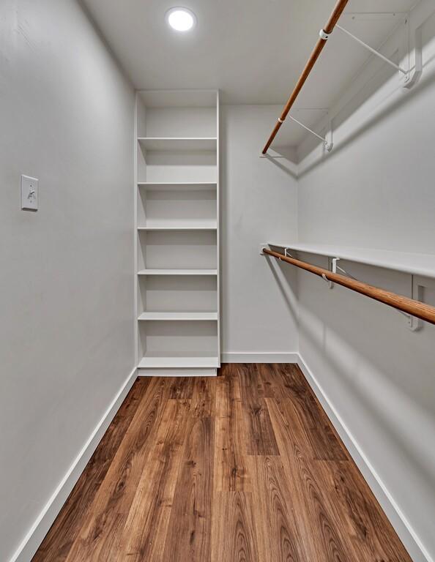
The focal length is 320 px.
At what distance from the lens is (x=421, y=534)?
1033 mm

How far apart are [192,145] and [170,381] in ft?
6.15

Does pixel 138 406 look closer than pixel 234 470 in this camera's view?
No

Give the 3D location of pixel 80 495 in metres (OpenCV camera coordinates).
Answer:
(-0.58, 0.90, 1.33)

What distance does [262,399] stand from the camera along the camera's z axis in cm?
213

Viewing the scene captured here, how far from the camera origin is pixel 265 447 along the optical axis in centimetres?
163

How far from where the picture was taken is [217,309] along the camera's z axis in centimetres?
254

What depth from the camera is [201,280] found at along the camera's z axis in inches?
107

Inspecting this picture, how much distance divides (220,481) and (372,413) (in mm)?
729

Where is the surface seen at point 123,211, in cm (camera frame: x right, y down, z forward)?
(-63, -47, 212)

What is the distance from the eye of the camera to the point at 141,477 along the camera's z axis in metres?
1.43

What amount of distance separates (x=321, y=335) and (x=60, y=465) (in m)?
1.61

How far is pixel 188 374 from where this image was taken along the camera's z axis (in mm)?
2529

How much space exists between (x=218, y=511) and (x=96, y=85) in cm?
207

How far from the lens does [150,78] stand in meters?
2.22

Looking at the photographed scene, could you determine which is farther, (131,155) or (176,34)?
(131,155)

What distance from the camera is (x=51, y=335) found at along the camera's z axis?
123 cm

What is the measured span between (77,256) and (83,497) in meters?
1.03

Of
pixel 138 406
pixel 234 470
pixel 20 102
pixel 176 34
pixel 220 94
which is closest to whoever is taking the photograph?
pixel 20 102

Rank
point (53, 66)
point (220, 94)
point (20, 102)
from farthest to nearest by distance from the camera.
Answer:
point (220, 94)
point (53, 66)
point (20, 102)

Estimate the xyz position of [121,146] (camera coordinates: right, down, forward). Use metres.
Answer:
(-0.62, -0.87, 2.06)

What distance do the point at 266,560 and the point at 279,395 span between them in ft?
3.81

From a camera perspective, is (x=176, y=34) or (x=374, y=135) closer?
(x=374, y=135)
